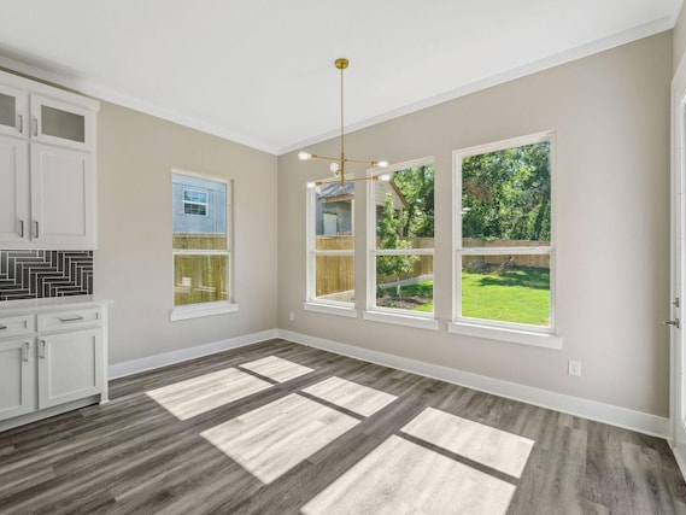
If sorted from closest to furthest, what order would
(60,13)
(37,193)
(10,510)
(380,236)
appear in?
(10,510) → (60,13) → (37,193) → (380,236)

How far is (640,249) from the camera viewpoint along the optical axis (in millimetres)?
2594

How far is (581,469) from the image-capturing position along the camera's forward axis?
2.15 meters

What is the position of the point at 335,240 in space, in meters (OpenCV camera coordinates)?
(-0.11, -0.24, 4.67)

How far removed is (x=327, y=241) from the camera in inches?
188

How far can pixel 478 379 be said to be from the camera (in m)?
3.34

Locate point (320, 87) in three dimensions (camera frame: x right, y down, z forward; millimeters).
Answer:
(-236, -1688, 3351)

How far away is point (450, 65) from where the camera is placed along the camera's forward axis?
301cm

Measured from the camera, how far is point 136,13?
227cm

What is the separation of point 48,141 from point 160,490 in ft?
9.26

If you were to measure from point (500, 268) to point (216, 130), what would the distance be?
372 centimetres

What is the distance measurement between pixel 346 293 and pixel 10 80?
12.5ft

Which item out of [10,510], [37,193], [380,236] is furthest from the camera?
[380,236]

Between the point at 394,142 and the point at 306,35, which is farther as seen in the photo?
the point at 394,142

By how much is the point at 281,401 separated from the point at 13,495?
176 cm

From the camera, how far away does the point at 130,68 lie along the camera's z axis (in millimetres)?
2924

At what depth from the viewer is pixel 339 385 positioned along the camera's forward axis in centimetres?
341

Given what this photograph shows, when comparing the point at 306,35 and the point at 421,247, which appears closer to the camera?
the point at 306,35

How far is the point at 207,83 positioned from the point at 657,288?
4102 millimetres

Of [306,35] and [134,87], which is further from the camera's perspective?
[134,87]

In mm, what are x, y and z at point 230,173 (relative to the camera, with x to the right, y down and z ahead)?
(-1538, -1152, 4540)

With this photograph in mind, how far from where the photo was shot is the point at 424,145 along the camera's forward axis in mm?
3705

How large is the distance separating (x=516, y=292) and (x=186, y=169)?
388cm
